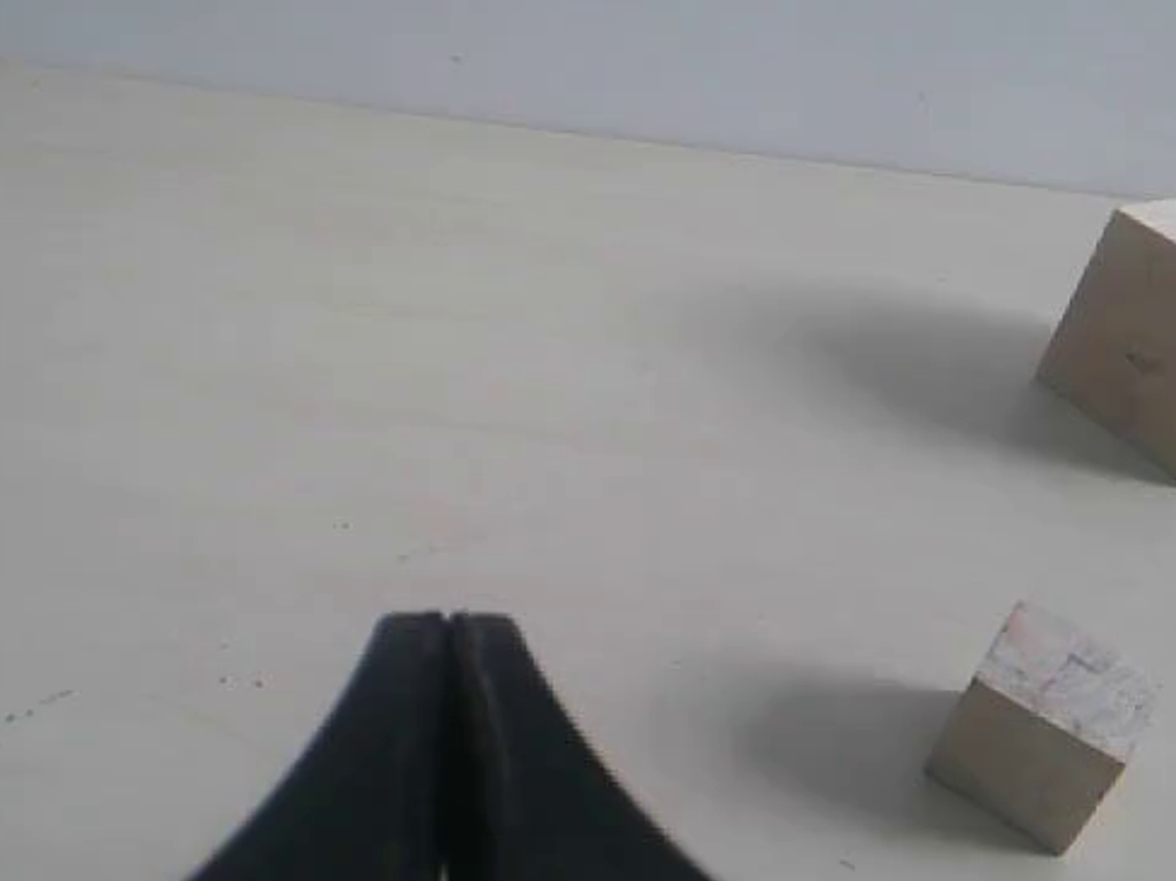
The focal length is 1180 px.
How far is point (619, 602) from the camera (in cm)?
36.9
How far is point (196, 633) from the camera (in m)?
0.342
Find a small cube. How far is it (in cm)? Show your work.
Pixel: (1046, 722)
Endpoints: (993, 812), (1095, 646)
Apparent span = √((1095 - 993)² + (812 - 646)²) = 195 px
Physical span ≈ 5.2 cm
Distance from the camera = focal length × physical span / apparent span = 1180 × 5.2 / 195 = 31.5 cm
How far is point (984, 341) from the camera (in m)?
0.520
